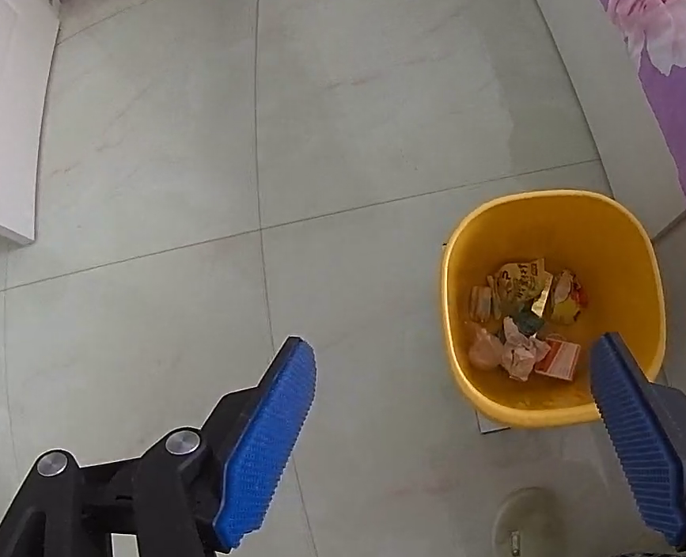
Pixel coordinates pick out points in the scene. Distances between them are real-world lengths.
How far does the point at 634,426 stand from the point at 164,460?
0.306ft

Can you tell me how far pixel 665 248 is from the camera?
2.052 ft

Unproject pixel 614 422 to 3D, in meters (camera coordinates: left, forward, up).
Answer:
(-0.059, 0.094, -0.035)

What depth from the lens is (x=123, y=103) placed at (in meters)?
1.113

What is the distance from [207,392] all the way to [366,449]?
317 mm

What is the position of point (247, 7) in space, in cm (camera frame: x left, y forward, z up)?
(27.8, 109.2, 67.1)

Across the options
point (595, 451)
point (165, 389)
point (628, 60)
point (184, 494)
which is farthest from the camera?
point (165, 389)

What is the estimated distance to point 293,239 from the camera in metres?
0.913

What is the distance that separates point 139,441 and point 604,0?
1.105 metres

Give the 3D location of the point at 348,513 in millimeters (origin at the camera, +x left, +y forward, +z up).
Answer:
(9, 781, -408)

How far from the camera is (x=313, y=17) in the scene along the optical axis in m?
1.034

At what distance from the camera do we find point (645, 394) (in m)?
0.083

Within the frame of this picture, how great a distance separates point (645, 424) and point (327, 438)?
30.89 inches

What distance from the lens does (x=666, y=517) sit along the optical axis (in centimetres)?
6.5

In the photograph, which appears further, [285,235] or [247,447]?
[285,235]

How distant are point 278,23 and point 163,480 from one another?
1173 millimetres

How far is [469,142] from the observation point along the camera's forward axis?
0.875 meters

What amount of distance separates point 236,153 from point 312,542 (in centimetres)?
77.1

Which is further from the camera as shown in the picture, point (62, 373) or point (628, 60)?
point (62, 373)

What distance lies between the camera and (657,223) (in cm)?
62.6

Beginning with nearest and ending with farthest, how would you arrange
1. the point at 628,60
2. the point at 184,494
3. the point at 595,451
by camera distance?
1. the point at 184,494
2. the point at 628,60
3. the point at 595,451

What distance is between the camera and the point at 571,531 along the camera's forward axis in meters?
0.681

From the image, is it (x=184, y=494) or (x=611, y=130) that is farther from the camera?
(x=611, y=130)
